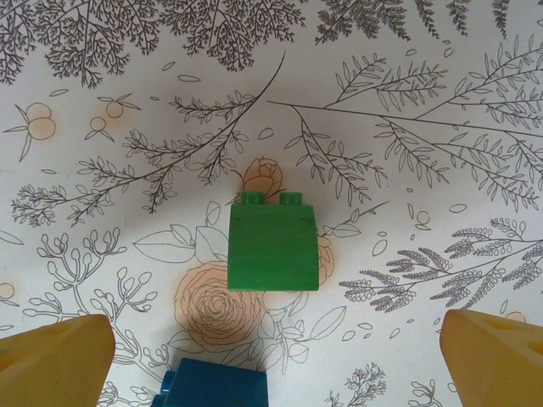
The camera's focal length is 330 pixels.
In this shot, the vertical image direction of the blue lego at (217, 386) with respect to the green lego at (273, 248) is down.
Best lateral move for the gripper to clear the blue lego at (217, 386): right.
